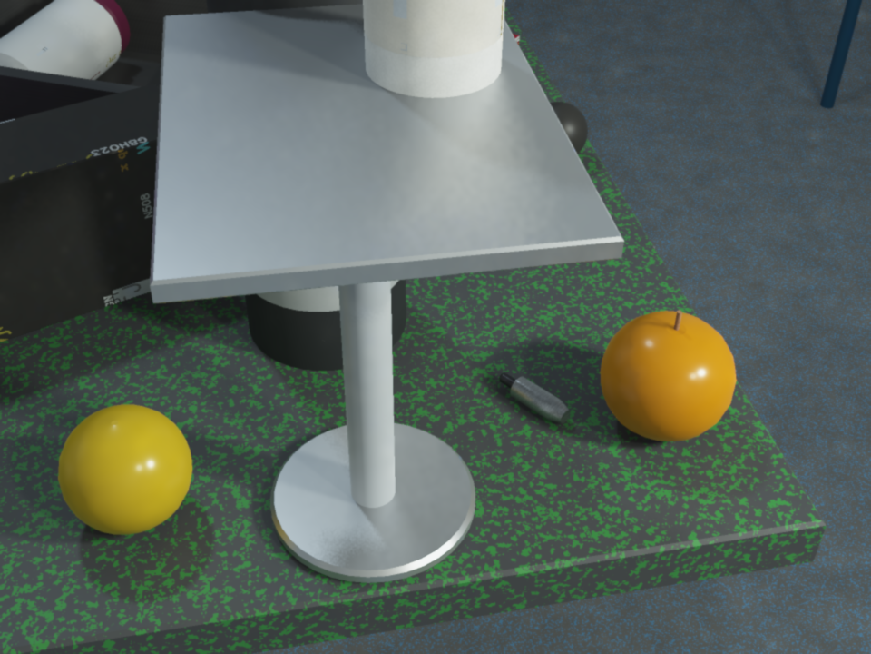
> Please tell me whether the jar located at <68, 39> or the point at <587, 92> is farther from the camera. Tell me briefly.
I'd go with the point at <587, 92>.
> Which is nearest the camera out of the ball located at <124, 470> and the plug located at <536, 398>? Tell me briefly.
The closer one is the ball.
> Distance of the point at <237, 278> from the lens? Tell me briefly.
That's 29.6cm.
> how far away is the plug located at <536, 398> from the jar located at <68, 39>
Tell me briefly.
It comes to 44.7cm.
> how far away is the point at <613, 517> from the camera in this shot
Tell me briefly.
The depth is 49.2cm.
